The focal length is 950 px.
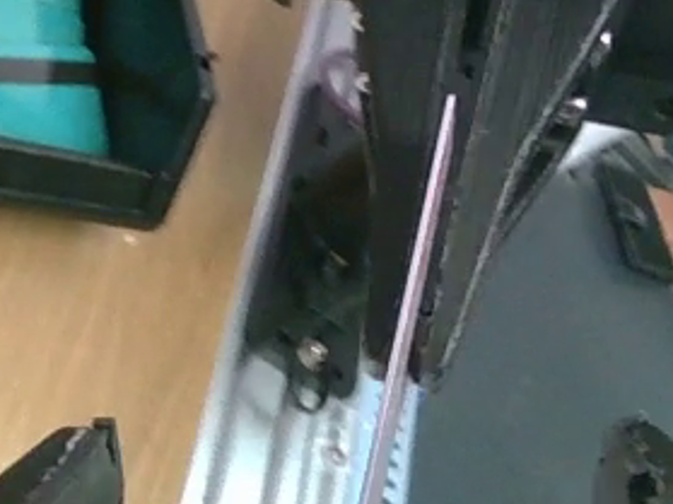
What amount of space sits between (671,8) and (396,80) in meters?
0.068

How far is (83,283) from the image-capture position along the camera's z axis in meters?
0.416

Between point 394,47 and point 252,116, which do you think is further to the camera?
point 252,116

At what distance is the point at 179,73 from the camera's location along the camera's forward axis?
406 mm

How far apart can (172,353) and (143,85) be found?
0.121m

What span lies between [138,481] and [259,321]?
0.107 meters

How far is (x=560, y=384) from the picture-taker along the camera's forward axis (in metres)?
0.679

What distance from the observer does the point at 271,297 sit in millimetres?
489

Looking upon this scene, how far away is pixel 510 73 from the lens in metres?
0.146

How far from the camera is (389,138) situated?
0.149 m

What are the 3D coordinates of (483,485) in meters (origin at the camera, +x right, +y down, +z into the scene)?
(0.086, 0.135, 0.568)

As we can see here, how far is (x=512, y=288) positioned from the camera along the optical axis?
2.253 ft

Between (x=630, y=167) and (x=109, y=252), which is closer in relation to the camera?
(x=109, y=252)

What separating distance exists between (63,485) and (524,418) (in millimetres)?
567

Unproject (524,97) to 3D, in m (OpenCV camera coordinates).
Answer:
(0.029, -0.024, 0.145)

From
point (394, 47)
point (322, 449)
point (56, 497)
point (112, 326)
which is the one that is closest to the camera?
point (56, 497)

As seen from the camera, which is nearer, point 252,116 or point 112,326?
point 112,326

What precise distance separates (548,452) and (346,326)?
0.202 m

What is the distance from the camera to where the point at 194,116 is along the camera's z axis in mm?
399

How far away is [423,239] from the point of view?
147 mm

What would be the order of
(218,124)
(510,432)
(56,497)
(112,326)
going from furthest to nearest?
(510,432)
(218,124)
(112,326)
(56,497)

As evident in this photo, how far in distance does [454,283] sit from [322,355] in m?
0.351

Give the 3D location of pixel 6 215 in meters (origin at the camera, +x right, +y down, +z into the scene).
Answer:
(-0.139, -0.016, 0.401)
